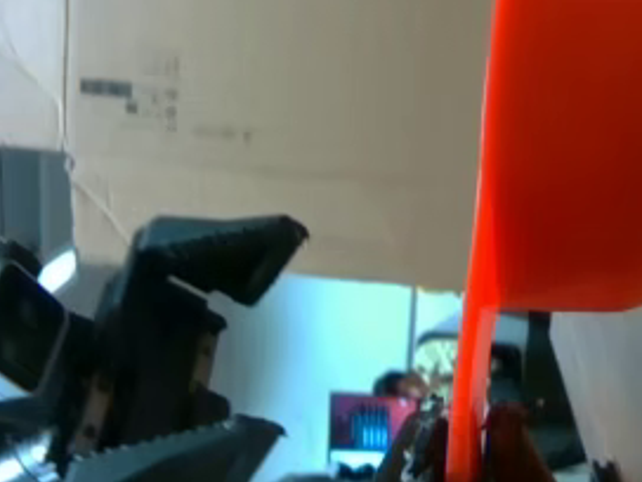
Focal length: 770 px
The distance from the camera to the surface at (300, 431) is 3710 millimeters.
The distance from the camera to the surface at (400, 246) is 1103 millimeters.
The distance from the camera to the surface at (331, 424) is 3457 millimeters.
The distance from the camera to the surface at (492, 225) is 95 millimeters.
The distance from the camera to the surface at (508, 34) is 91 millimeters.
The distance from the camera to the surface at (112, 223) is 1134 millimeters.
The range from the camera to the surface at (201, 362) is 403 millimeters.
